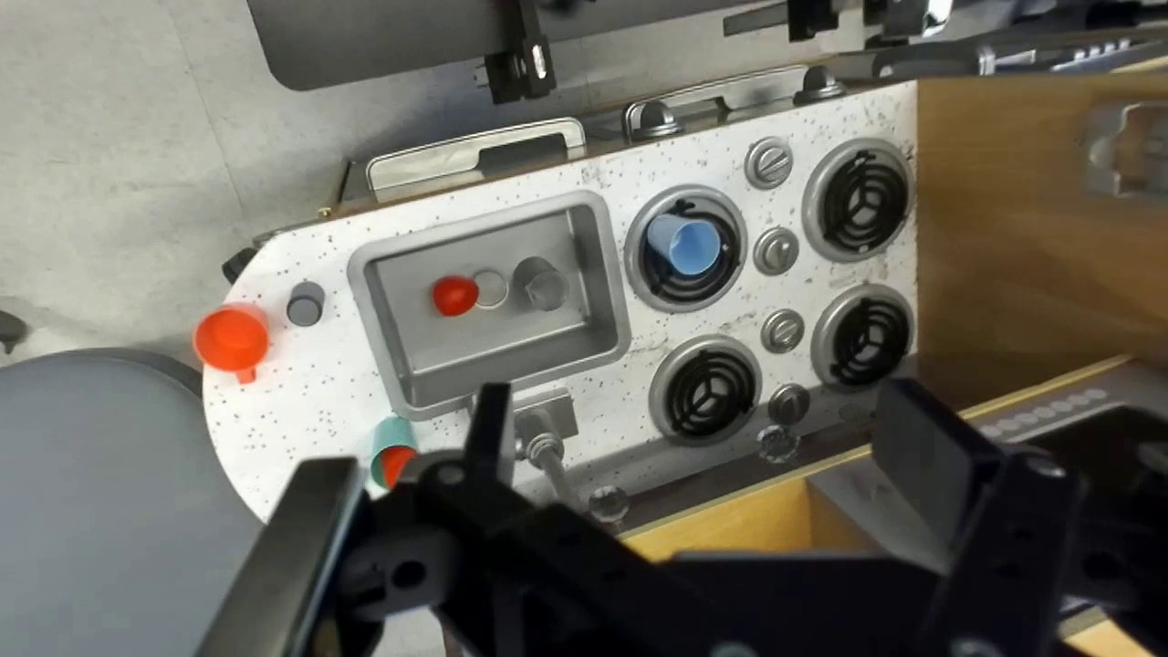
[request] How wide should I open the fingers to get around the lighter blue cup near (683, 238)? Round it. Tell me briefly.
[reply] Approximately 5 centimetres.
